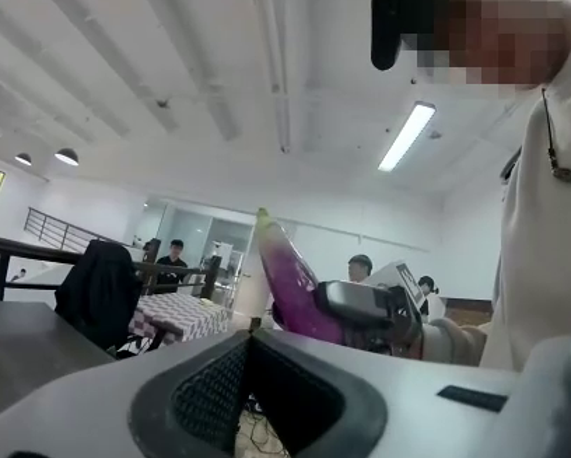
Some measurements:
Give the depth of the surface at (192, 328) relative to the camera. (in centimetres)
roughly 137 cm
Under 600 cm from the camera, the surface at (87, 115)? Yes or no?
yes
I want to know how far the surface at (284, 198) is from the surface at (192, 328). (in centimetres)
roughly 262 cm
